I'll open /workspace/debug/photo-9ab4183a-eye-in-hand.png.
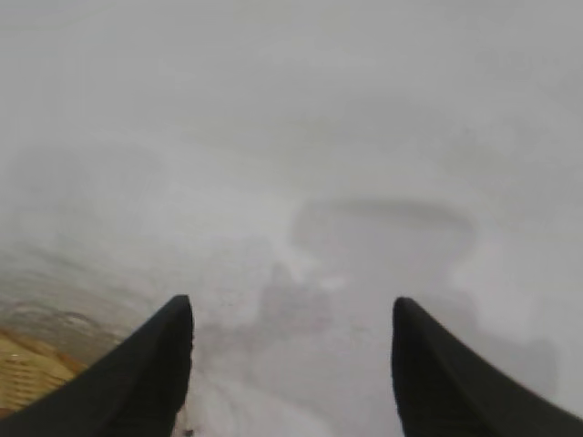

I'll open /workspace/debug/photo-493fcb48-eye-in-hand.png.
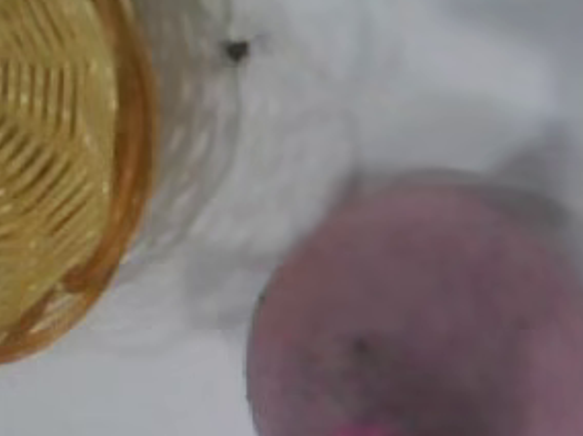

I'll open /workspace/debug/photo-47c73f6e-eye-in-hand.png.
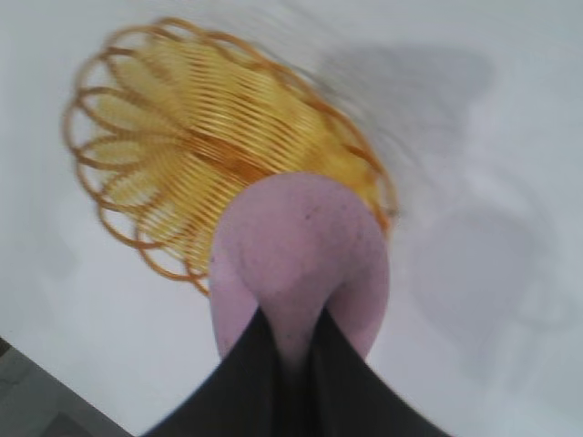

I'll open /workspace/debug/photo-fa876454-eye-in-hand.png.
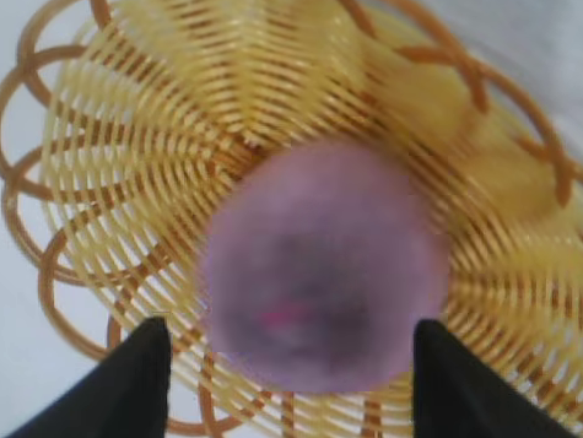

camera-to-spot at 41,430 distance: 0.083 meters
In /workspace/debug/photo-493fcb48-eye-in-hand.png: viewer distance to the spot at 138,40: 0.202 meters
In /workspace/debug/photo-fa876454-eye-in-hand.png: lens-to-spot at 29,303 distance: 0.260 meters
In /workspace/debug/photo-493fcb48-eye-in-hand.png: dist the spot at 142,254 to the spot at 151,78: 0.036 meters
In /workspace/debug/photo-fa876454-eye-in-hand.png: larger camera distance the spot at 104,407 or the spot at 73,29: The spot at 73,29
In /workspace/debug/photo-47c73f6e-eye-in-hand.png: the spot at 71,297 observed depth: 0.338 meters
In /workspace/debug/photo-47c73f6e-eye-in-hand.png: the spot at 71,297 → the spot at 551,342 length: 0.307 meters
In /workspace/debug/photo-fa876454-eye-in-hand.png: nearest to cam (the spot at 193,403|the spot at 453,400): The spot at 453,400
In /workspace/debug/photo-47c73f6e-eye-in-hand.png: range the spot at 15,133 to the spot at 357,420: 0.338 meters
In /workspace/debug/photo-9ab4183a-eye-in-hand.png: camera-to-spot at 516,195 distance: 0.235 meters
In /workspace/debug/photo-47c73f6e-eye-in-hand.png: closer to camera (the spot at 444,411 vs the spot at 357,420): The spot at 357,420
